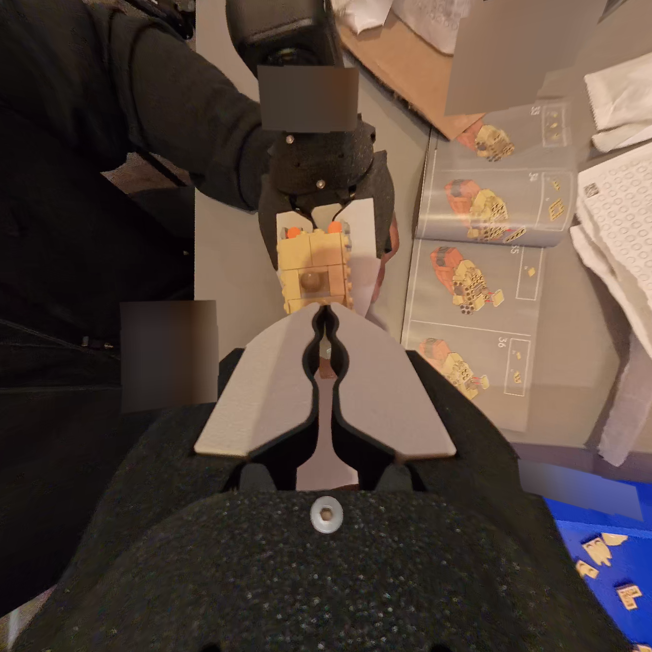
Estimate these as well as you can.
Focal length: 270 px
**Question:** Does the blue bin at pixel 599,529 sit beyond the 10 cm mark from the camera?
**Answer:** Yep

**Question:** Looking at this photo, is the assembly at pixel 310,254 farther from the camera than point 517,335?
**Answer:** Nope

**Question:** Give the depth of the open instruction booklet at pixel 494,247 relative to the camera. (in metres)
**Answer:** 0.277 m, roughly.

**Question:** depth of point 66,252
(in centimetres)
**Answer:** Looks like 24.1 cm.

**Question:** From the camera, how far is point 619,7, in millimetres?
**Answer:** It's roughly 273 mm from the lens.

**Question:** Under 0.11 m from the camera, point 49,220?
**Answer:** Nope

